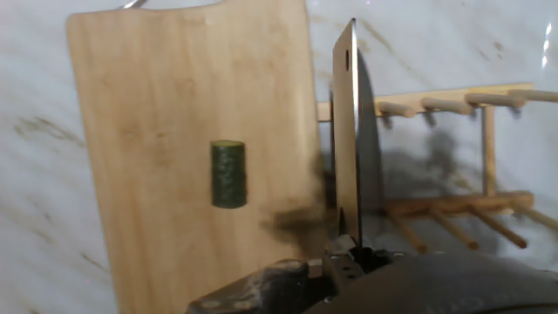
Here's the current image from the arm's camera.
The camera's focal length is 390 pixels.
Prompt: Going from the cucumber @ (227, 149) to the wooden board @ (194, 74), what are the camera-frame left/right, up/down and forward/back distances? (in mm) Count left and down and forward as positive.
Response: 35, -74, 17

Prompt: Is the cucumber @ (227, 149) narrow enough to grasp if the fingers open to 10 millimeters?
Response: no

